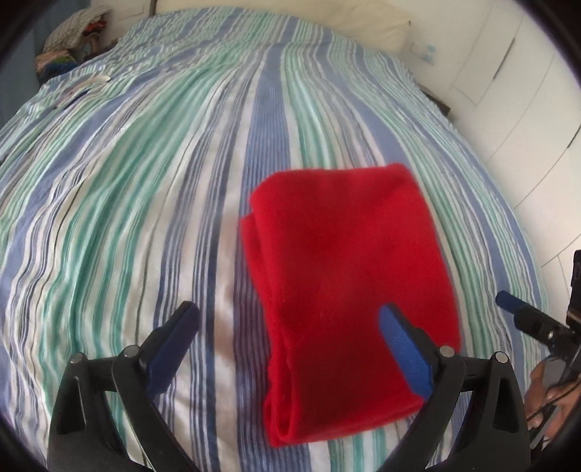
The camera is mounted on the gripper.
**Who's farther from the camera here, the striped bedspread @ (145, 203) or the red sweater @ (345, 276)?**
The farther one is the striped bedspread.

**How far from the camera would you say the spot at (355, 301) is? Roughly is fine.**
I'd say 145 mm.

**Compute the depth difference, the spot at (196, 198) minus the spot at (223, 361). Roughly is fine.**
My estimate is 61 mm.

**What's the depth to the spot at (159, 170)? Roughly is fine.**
Depth: 202 mm.

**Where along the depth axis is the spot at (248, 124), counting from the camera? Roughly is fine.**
It's about 273 mm away.

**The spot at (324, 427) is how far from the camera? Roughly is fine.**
I'd estimate 100 mm.

